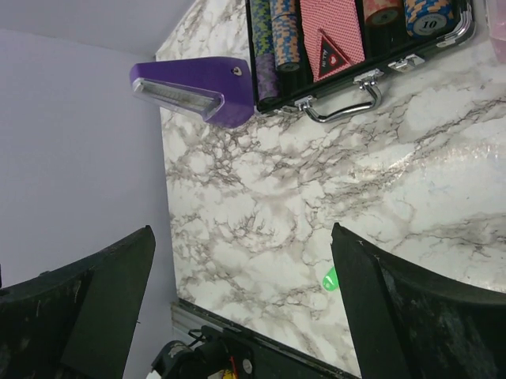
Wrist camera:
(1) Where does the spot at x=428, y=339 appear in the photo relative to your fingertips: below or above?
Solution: below
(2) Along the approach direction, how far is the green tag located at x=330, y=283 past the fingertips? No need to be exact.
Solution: about 4 inches
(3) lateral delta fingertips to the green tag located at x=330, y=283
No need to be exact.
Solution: 4 inches to the right
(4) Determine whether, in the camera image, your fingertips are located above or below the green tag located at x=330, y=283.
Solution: above
